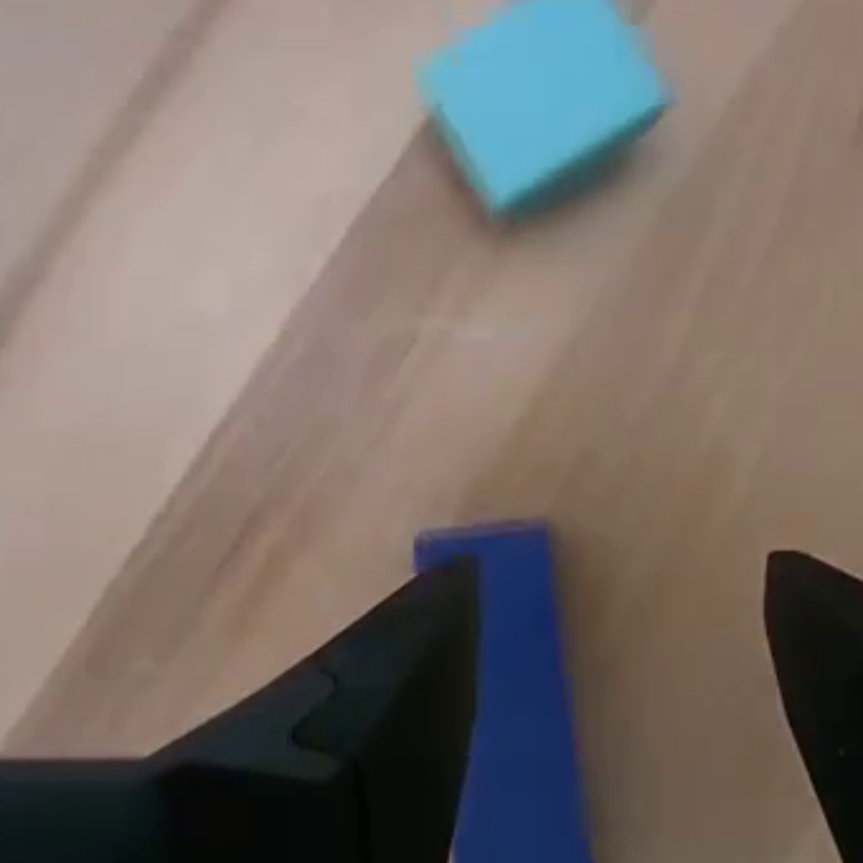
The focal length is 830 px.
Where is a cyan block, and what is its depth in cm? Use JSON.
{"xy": [546, 90], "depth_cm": 14.0}
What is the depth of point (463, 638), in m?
0.092
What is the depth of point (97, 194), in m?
0.151
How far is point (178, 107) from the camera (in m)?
0.152
